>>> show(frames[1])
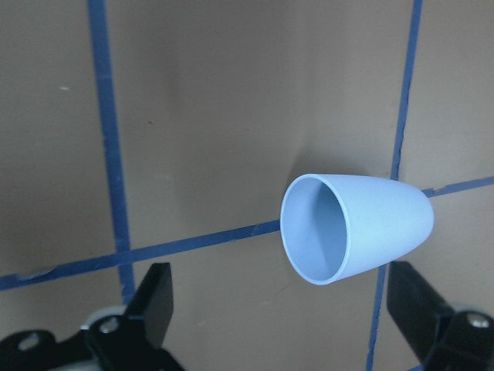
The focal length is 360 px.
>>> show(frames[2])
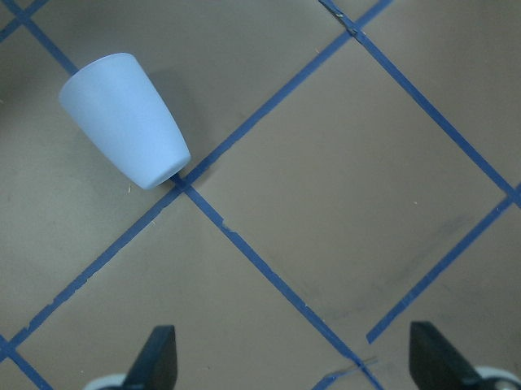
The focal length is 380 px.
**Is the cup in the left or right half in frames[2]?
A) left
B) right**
A

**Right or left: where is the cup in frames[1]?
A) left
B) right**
B

